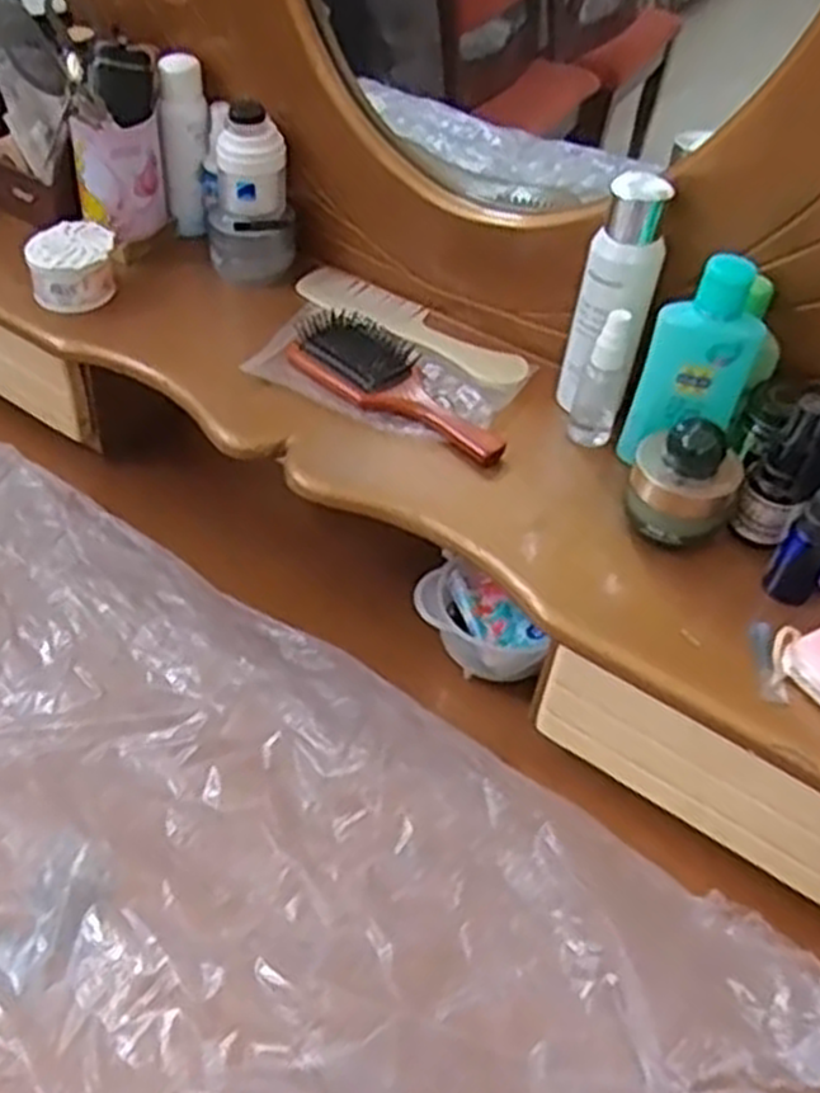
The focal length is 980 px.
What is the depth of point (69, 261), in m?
0.788
